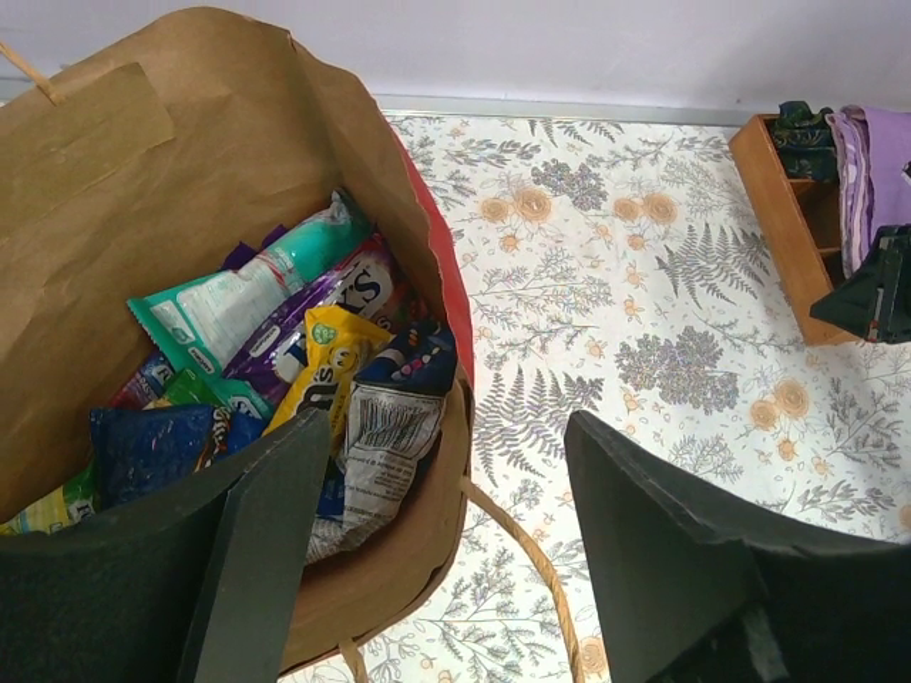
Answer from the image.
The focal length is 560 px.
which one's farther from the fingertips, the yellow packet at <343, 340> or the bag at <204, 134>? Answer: The bag.
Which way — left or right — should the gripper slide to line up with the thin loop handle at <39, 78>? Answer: Left.
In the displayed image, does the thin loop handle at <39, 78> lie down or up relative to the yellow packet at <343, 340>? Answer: Up.
